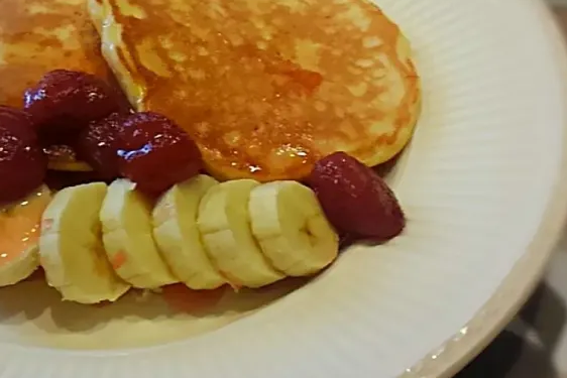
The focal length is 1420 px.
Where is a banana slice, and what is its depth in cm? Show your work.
Location: (78, 247)
Edge pixels: (68, 187), (88, 302)
Span in the image = sqrt((88 - 68)^2 + (302 - 187)^2) = 117 px
Physical span: about 2.9 cm
Depth = focal length * physical span / span in the image = 1420 * 2.9 / 117 = 35.2 cm
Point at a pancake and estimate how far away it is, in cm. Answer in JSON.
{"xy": [256, 59], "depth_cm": 39.5}
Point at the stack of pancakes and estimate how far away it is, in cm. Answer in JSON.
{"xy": [142, 35], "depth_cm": 39.1}
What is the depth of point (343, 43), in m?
0.40
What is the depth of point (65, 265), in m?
0.35
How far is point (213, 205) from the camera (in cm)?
35.0
